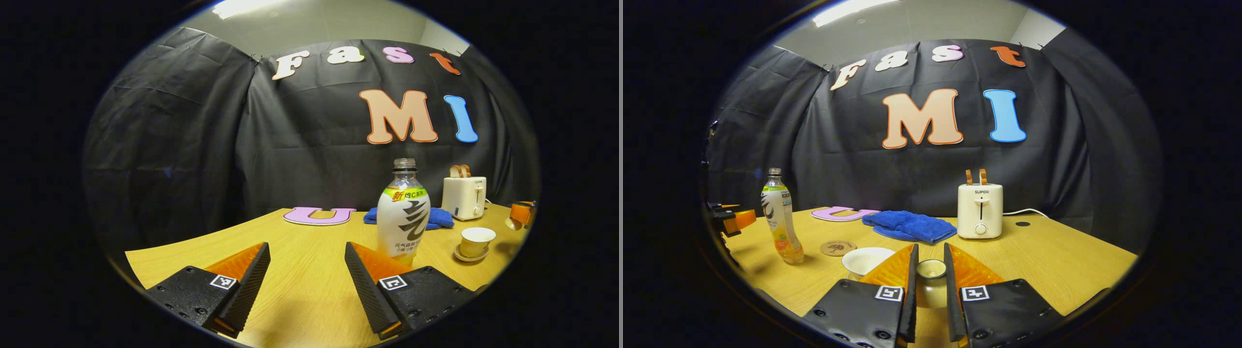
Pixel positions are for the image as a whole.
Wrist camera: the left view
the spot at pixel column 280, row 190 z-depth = 88.0 centimeters
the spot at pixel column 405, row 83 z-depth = 59.6 centimeters
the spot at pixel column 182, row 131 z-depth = 54.6 centimeters
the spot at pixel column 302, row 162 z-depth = 85.3 centimeters
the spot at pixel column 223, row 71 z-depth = 71.2 centimeters
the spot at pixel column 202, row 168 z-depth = 66.3 centimeters
